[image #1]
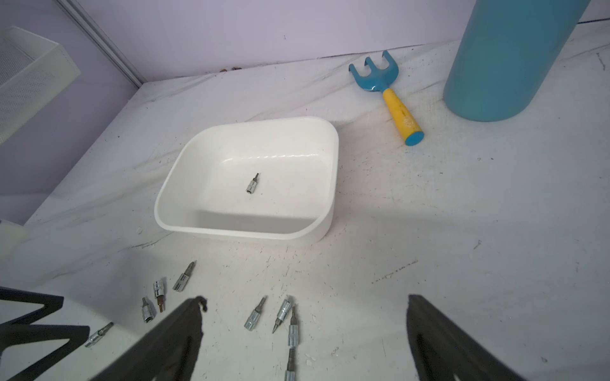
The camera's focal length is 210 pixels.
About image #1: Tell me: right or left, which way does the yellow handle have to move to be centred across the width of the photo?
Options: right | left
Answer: left
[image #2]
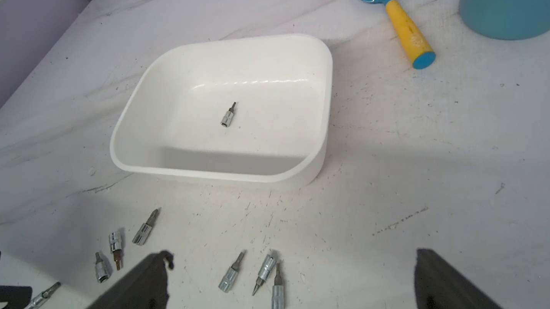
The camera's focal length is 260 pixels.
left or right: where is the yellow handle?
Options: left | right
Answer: right
